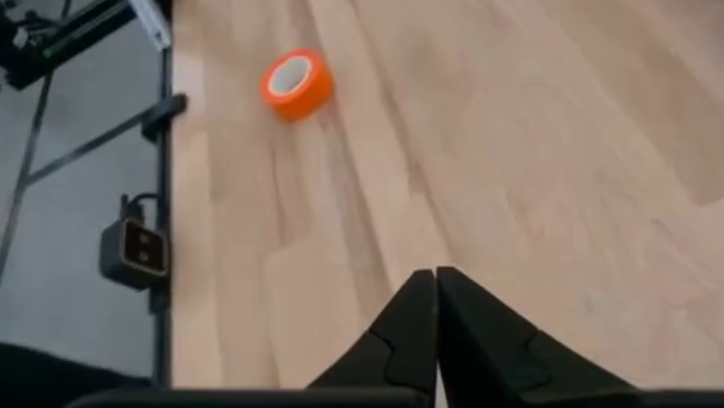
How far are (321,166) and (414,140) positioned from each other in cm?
8.2

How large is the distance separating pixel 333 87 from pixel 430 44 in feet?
0.310

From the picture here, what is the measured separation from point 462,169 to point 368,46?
0.173 m

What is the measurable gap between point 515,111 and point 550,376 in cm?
31.9

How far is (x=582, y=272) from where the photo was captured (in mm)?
281

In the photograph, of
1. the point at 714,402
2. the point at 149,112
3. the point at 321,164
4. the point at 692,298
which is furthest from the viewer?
the point at 149,112

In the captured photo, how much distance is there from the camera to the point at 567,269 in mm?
285

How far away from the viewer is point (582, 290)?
0.276 metres

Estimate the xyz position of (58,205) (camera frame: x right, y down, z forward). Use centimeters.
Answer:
(-132.4, 0.7, 219.6)

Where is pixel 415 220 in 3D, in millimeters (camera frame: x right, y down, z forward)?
(38, 12, 347)

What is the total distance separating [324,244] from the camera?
0.372 meters

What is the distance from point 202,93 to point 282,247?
241 millimetres

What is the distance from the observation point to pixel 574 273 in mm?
282

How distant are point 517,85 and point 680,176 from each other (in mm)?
131

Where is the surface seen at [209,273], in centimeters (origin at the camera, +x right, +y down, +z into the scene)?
(-12.5, 5.7, 41.0)

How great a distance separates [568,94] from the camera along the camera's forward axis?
338 mm

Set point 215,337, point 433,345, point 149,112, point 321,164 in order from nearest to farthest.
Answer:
point 433,345 → point 215,337 → point 321,164 → point 149,112

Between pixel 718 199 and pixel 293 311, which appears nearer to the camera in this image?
pixel 718 199

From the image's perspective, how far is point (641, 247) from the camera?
0.892ft

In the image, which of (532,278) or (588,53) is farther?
(588,53)

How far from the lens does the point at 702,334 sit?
0.241 metres

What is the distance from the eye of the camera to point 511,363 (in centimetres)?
6.3

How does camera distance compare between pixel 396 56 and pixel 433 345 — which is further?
pixel 396 56
